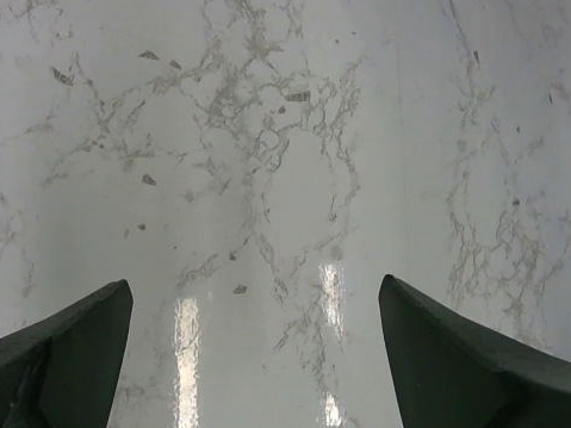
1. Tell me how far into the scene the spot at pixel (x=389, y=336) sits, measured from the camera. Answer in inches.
about 5.5 inches
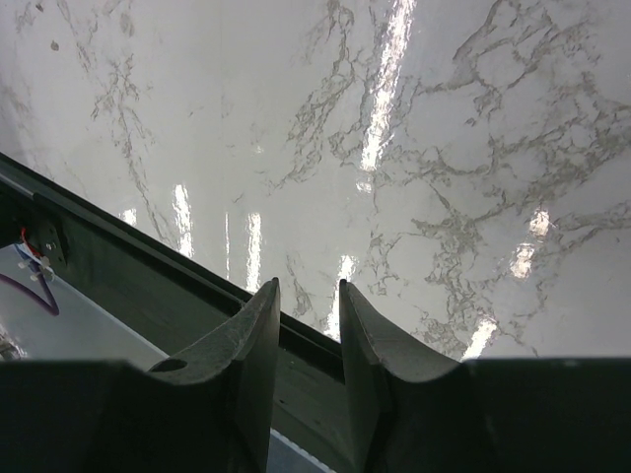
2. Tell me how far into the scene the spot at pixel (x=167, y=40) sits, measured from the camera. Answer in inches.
about 9.0 inches
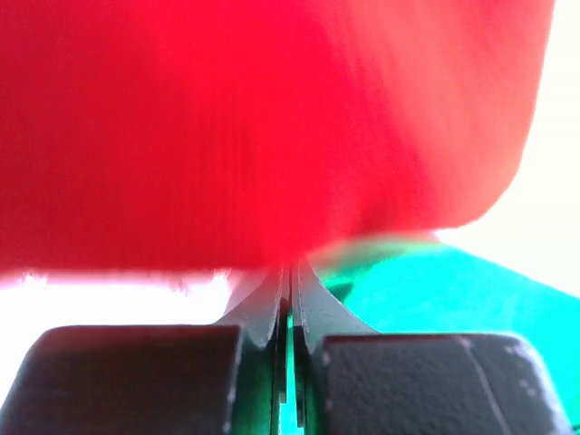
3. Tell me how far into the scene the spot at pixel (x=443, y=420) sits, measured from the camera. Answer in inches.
about 1.1 inches
